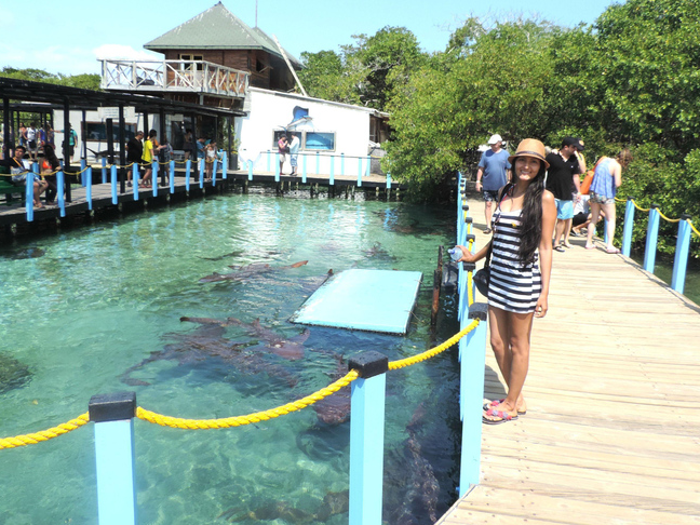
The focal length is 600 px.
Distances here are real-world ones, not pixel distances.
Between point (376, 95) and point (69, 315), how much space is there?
32.8 meters

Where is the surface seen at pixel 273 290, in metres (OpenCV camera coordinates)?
(-1.43, 0.52, 11.29)

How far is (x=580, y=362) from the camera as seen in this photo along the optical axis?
579cm

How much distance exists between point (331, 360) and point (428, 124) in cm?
1440

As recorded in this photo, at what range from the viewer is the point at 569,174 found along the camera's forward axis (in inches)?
365

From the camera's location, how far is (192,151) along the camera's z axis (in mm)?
25130

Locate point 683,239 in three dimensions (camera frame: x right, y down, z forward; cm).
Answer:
(479, -33, 856)

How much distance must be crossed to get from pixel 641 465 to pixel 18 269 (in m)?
12.0

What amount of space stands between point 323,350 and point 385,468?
2.89 m

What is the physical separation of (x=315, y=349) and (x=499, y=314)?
4.29 m

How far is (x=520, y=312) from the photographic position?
4027mm

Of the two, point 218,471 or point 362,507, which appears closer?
point 362,507

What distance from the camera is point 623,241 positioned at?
35.2ft

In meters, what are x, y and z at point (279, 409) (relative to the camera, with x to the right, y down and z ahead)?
(-0.30, 0.63, 2.57)

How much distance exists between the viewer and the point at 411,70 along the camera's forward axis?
37120 mm

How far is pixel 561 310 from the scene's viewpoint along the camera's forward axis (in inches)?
296

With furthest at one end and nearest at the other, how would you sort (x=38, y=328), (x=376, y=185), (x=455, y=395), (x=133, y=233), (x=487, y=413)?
(x=376, y=185) → (x=133, y=233) → (x=38, y=328) → (x=455, y=395) → (x=487, y=413)

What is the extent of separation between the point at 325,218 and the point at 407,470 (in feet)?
53.4

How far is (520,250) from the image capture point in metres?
3.94

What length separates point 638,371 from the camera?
18.3ft

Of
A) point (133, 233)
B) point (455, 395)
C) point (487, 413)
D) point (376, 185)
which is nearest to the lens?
point (487, 413)

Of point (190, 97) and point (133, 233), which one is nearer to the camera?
point (133, 233)
